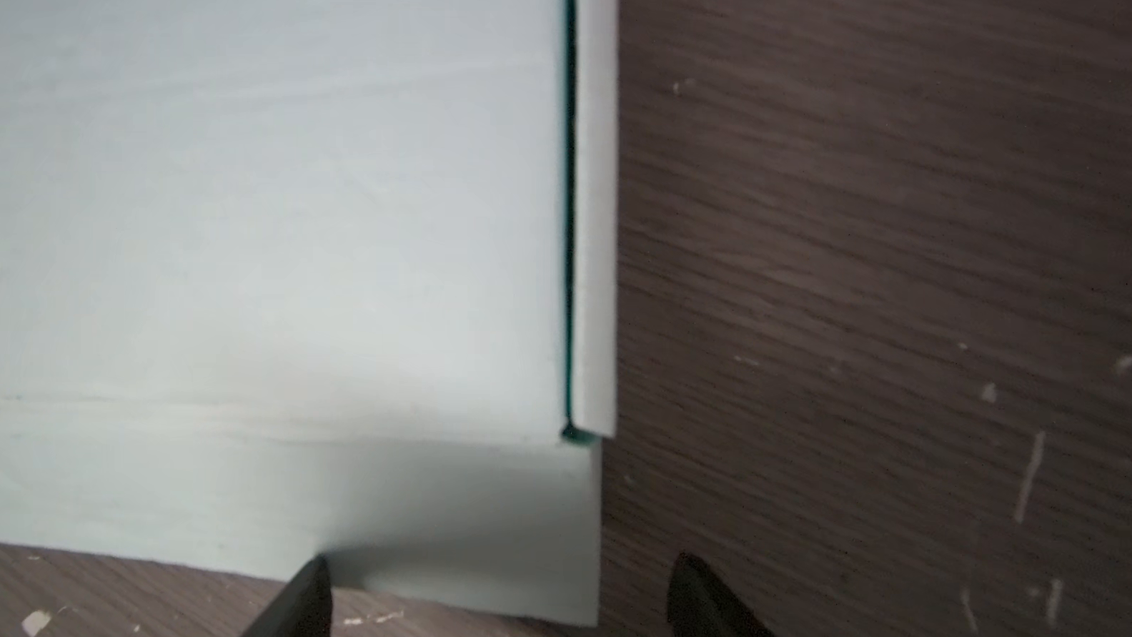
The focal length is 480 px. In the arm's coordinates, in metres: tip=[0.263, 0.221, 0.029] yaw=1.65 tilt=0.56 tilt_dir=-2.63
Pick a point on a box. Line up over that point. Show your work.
Box: at (233, 119)
Spot straight below the gripper: (532, 542)
Error right in the image ≈ -0.034 m
Error up in the image ≈ 0.075 m
Image right, in the arm's axes = (cos(yaw), sin(yaw)) = (cos(1.65), sin(1.65)) = (-0.079, 0.997)
Image up, in the arm's axes = (-sin(yaw), cos(yaw)) = (-0.997, -0.079)
Move = error right * image right + error up * image up = -0.034 * (-0.079, 0.997) + 0.075 * (-0.997, -0.079) = (-0.072, -0.040) m
New position = tip + move = (0.263, 0.221) + (-0.072, -0.040) = (0.191, 0.181) m
Length of the move = sqrt((-0.072)^2 + (-0.040)^2) = 0.082 m
Lined up to begin with (within 0.02 m)? 0.082 >= 0.02, so no
